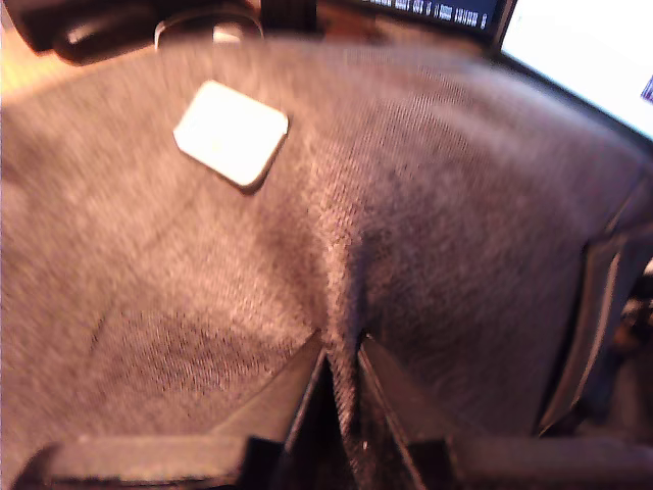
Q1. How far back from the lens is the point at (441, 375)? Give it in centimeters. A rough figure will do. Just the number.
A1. 15

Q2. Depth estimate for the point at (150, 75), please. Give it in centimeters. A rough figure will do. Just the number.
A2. 20

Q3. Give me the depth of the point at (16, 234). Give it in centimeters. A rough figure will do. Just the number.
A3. 18

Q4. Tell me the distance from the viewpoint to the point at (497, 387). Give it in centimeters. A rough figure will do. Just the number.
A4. 16

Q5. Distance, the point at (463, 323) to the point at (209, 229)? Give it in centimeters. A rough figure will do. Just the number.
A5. 10

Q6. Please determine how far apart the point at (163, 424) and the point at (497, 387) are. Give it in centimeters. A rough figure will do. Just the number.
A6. 11

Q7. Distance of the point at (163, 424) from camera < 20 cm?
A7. Yep

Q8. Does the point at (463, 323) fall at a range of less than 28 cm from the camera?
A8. Yep

